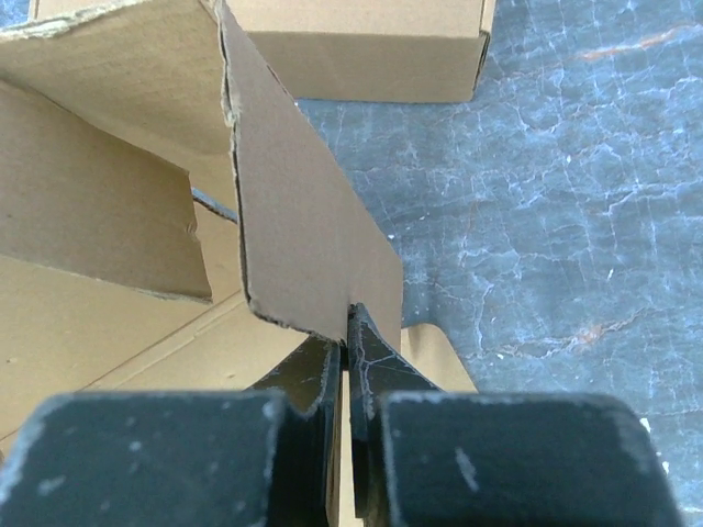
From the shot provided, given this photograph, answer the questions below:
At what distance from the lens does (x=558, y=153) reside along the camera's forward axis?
10.06 inches

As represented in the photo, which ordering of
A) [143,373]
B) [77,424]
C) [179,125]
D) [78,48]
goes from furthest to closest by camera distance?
[143,373] > [179,125] > [78,48] > [77,424]

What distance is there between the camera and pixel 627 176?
24.9 centimetres

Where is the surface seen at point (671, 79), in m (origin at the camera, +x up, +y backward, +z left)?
(0.109, -0.249, -0.188)

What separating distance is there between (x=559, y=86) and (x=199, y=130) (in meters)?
0.22

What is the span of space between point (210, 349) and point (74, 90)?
19.2 centimetres

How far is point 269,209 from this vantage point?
83mm

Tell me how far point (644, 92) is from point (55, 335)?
414 mm

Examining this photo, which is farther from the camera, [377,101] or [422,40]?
[377,101]

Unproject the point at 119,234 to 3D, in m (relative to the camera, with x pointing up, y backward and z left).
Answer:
(0.010, -0.137, 0.075)

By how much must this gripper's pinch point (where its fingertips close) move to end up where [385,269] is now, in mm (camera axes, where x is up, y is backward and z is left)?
(15, -53, -18)

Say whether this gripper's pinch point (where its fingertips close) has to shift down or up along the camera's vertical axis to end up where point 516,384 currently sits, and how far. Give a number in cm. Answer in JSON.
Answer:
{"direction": "down", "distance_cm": 5.3}

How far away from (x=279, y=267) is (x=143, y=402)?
5.1 centimetres

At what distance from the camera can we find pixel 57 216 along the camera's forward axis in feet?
0.39

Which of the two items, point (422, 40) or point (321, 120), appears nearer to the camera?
point (422, 40)

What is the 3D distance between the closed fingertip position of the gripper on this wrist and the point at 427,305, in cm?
12.1

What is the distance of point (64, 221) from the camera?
0.12 m

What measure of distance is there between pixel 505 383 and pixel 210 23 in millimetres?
234

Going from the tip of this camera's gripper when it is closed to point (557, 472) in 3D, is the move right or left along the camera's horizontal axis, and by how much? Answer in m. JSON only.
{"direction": "right", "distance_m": 0.017}

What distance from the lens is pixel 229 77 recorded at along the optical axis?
74mm

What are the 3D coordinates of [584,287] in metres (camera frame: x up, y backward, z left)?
(-0.013, -0.248, -0.136)

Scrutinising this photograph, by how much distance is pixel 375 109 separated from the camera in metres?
0.28

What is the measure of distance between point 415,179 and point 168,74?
0.18 meters

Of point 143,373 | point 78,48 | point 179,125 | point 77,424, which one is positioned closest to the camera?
point 77,424

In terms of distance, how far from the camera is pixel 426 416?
1.31 inches

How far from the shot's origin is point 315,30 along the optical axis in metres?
0.22

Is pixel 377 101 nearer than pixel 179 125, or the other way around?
pixel 179 125
